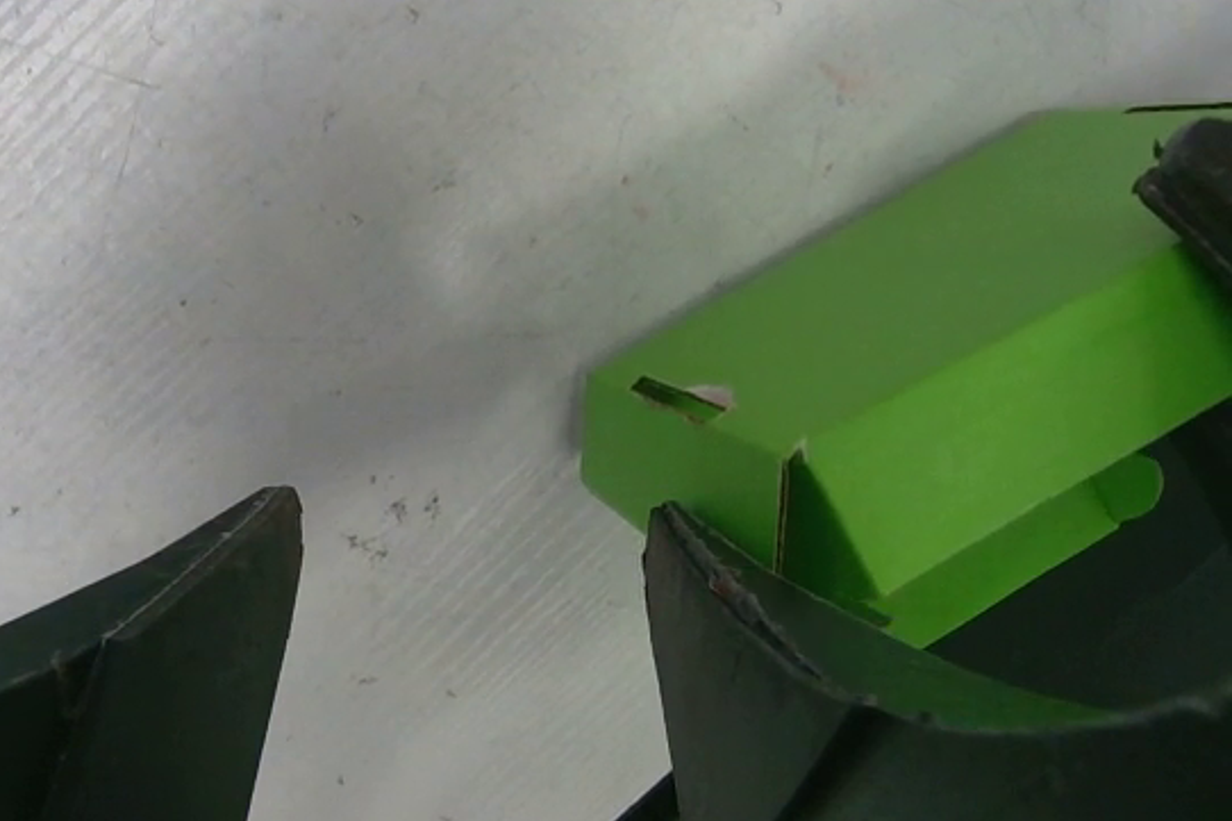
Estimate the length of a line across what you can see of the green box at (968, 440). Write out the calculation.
Actual span ≈ 9.2 cm
Opposite edges: (846, 226), (1042, 569)
Span in pixels = √((1042 − 846)² + (569 − 226)²) = 395 px
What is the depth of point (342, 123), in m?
0.17
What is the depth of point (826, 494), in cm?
13.0
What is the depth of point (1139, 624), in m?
0.29
